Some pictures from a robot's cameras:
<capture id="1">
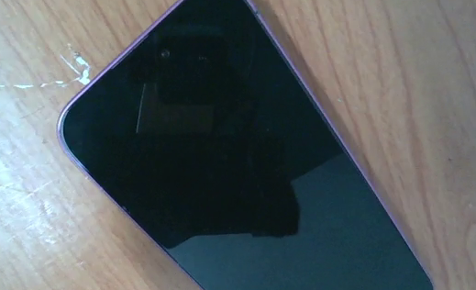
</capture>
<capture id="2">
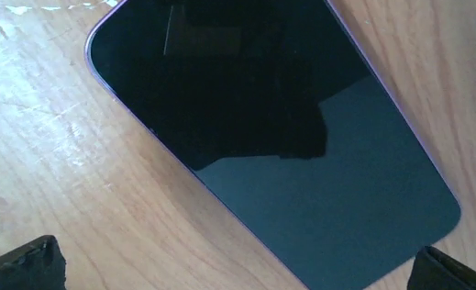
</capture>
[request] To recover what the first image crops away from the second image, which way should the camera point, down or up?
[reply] down
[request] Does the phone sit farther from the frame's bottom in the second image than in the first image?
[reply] yes
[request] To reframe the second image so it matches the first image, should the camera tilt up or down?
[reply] up
